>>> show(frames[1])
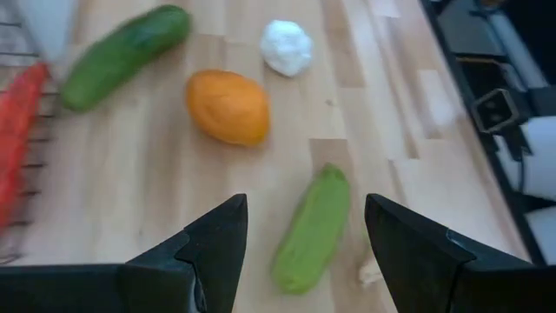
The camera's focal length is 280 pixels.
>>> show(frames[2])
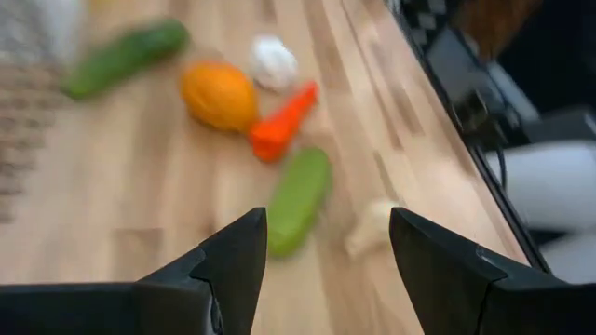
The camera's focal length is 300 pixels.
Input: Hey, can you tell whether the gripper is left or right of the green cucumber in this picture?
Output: right
